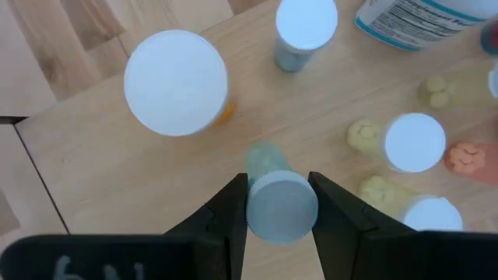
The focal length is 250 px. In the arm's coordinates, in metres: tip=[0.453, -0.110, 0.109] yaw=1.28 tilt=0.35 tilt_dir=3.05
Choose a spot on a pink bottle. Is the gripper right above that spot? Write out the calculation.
Pink bottle: at (471, 158)
Where the gripper would land: (275, 184)
Error right in the image ≈ 0.126 m
Error up in the image ≈ 0.008 m
Image right, in the arm's axes = (cos(yaw), sin(yaw)) = (cos(1.28), sin(1.28)) = (0.287, 0.958)
Image up, in the arm's axes = (-sin(yaw), cos(yaw)) = (-0.958, 0.287)
Move = error right * image right + error up * image up = 0.126 * (0.287, 0.958) + 0.008 * (-0.958, 0.287) = (0.028, 0.123) m
Goal = tip + move = (0.453, -0.110) + (0.028, 0.123) = (0.481, 0.013) m
Length of the move = sqrt(0.028^2 + 0.123^2) = 0.126 m
Lined up (within 0.02 m)? 0.126 >= 0.02, so no
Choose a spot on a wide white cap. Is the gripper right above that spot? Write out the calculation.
Wide white cap: at (175, 73)
Where the gripper would land: (275, 184)
Error right in the image ≈ -0.043 m
Error up in the image ≈ 0.048 m
Image right, in the arm's axes = (cos(yaw), sin(yaw)) = (cos(1.28), sin(1.28)) = (0.287, 0.958)
Image up, in the arm's axes = (-sin(yaw), cos(yaw)) = (-0.958, 0.287)
Move = error right * image right + error up * image up = -0.043 * (0.287, 0.958) + 0.048 * (-0.958, 0.287) = (-0.058, -0.027) m
Goal = tip + move = (0.453, -0.110) + (-0.058, -0.027) = (0.395, -0.137) m
Length of the move = sqrt((-0.058)^2 + (-0.027)^2) = 0.064 m
Lined up (within 0.02 m)? 0.064 >= 0.02, so no
